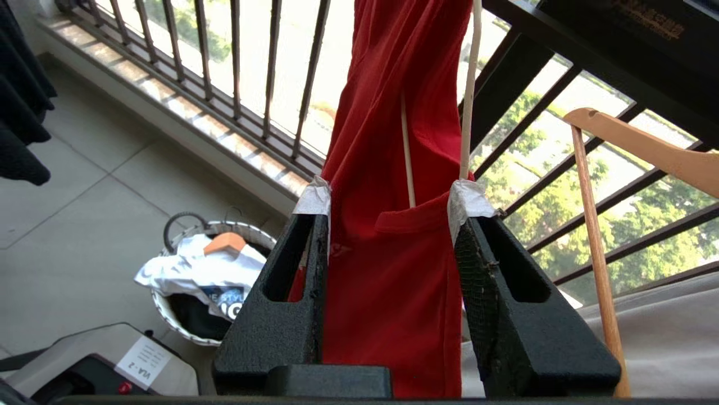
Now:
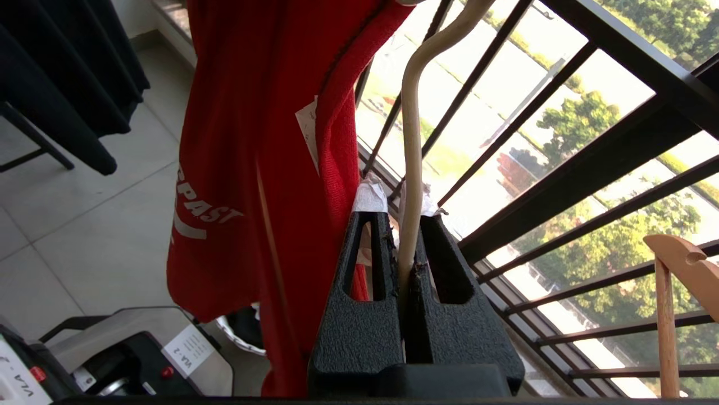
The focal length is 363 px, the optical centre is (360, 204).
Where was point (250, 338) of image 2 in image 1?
[207, 334]
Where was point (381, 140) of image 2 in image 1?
[303, 122]
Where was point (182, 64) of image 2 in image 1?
[82, 84]
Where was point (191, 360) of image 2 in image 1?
[149, 370]
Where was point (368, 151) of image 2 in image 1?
[294, 136]
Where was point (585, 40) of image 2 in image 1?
out of view
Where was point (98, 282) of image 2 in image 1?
[27, 322]
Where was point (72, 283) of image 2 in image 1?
out of view
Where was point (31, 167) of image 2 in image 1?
out of view
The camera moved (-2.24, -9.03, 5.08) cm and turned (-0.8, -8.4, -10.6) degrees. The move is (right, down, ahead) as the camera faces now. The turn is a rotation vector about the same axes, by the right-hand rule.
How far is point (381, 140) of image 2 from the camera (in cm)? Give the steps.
Match in image 1: (303, 122)
Lens distortion: small
With the camera's turn undone = (303, 122) rotated by (0.8, 8.4, 10.6) degrees = (373, 113)
Parallax in y = 113 − 140 = -27 px
Pixels from centre = 113 − 204 = -91 px
Depth = (focal length × move down − pixels from centre × move ahead) / parallax = (363 × (-9.03) − (-91) × 5.08) / (-27) = (-3277.89 − (-462.28)) / (-27) = -2815.61 / (-27) = 104.3 cm
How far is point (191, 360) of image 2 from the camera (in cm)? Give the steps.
Match in image 1: (149, 370)
Lens distortion: small
With the camera's turn undone = (149, 370) rotated by (0.8, 8.4, 10.6) degrees = (192, 318)
Parallax in y = 318 − 360 = -42 px
Pixels from centre = 318 − 204 = 114 px
Depth = (focal length × move down − pixels from centre × move ahead) / parallax = (363 × (-9.03) − 114 × 5.08) / (-42) = (-3277.89 − 579.12) / (-42) = -3857.01 / (-42) = 91.8 cm
